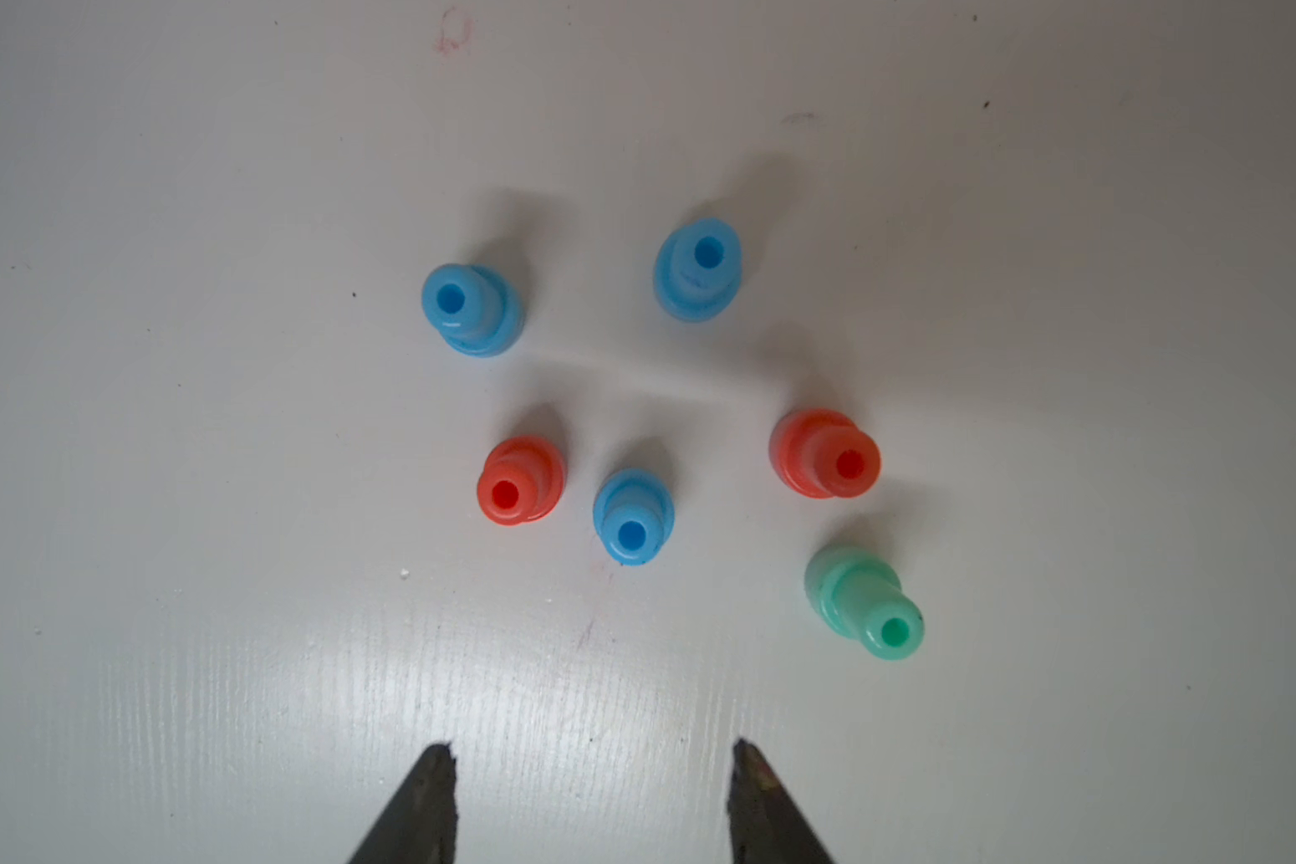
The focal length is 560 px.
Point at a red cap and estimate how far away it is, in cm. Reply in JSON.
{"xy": [821, 451], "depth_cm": 15.6}
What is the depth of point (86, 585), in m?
0.200
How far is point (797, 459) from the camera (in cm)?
17.0
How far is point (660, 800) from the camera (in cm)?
20.4
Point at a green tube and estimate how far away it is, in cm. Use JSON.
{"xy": [854, 587], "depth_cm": 16.9}
